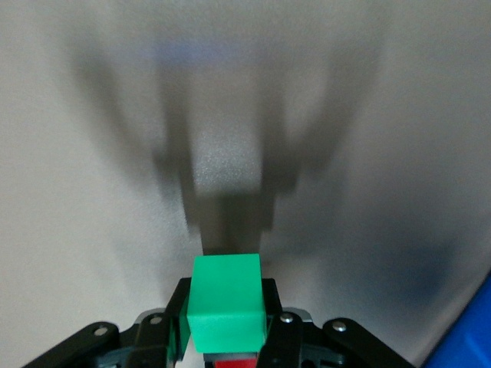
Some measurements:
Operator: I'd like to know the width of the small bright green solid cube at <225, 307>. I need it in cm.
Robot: I'd estimate 3.4 centimeters.
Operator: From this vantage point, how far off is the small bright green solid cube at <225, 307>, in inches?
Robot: Close to 5.3 inches.
